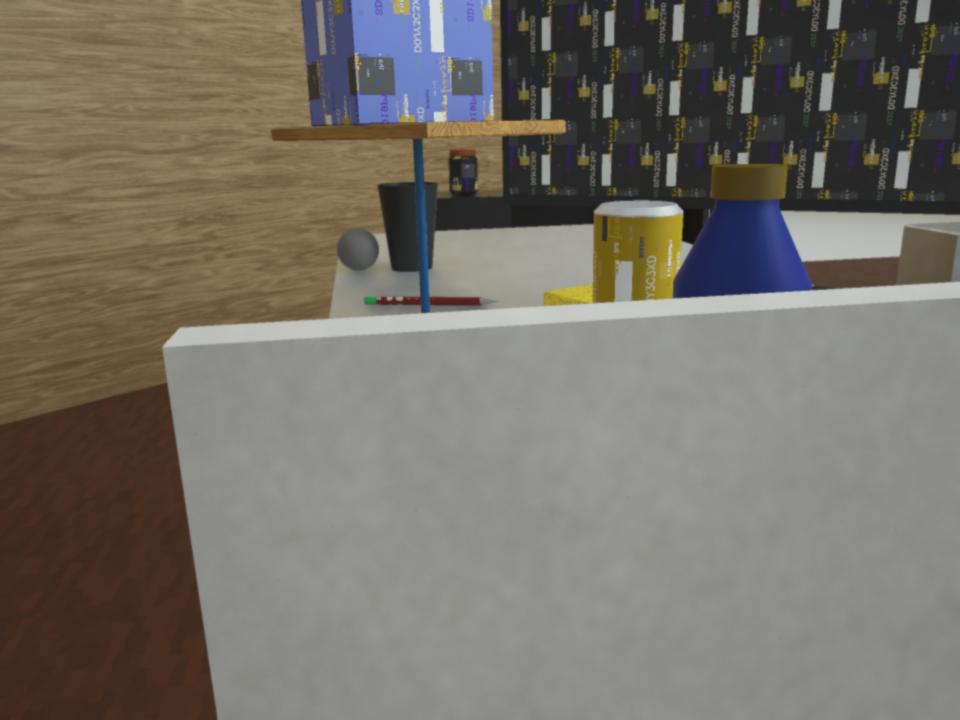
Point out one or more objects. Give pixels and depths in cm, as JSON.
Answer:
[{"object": "ball", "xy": [357, 249], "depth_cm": 101.4}, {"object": "cup", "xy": [405, 223], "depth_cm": 100.2}]

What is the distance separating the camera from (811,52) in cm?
69.4

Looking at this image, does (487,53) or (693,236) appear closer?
(487,53)

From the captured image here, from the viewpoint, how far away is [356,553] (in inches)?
8.47

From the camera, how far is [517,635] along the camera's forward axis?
9.09 inches

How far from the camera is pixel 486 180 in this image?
174.58 inches

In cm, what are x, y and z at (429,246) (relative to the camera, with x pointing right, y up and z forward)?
(-6.7, 15.2, 102.8)

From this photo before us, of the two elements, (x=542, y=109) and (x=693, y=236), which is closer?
(x=542, y=109)

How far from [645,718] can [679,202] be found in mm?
621

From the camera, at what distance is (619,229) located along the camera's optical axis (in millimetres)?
450

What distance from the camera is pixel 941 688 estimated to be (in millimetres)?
263

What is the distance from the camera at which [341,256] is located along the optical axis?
1.025 meters

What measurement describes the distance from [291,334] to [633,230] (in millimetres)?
291

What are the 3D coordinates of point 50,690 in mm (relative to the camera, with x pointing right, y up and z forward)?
(-810, -624, 1452)

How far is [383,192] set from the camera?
3.280 feet

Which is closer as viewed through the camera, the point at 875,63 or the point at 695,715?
the point at 695,715

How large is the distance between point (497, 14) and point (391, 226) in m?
3.691

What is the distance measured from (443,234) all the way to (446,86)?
0.945 m
